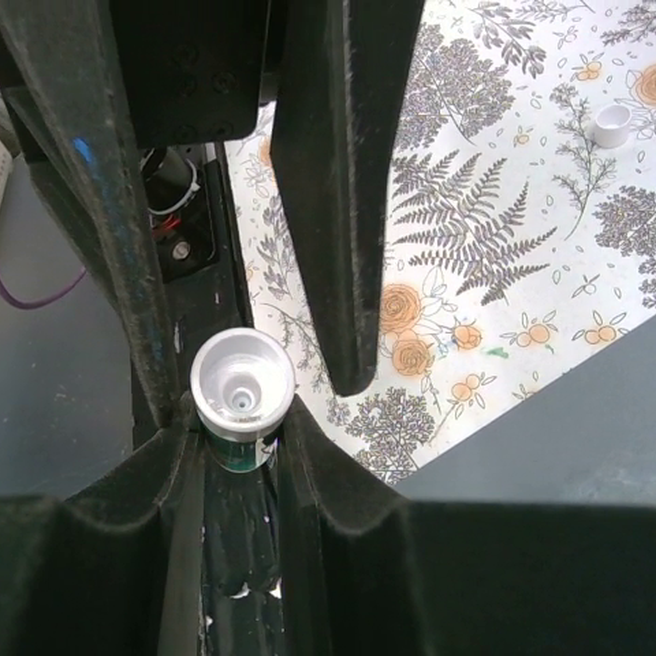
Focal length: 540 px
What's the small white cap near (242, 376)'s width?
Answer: 0.8 in
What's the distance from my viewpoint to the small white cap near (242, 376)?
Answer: 4.0 in
